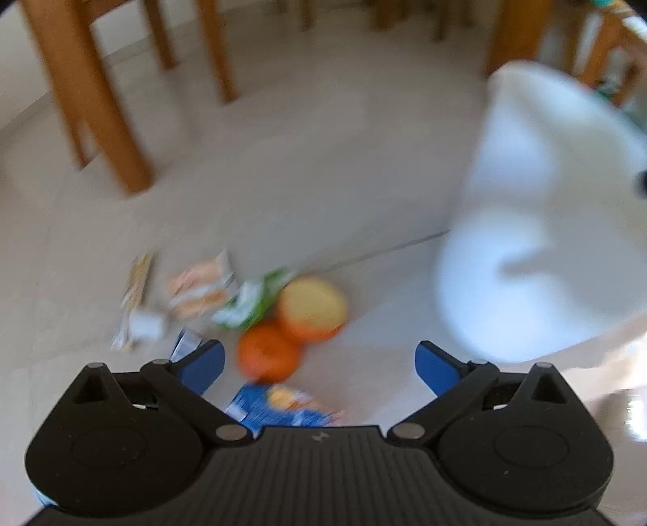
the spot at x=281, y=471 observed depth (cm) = 4.8
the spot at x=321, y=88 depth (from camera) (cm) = 55.2
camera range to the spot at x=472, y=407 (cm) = 7.1
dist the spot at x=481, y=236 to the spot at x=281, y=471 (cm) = 23.8
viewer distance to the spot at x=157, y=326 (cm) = 31.4
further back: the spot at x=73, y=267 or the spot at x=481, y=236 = spot at x=73, y=267
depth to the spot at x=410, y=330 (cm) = 32.0
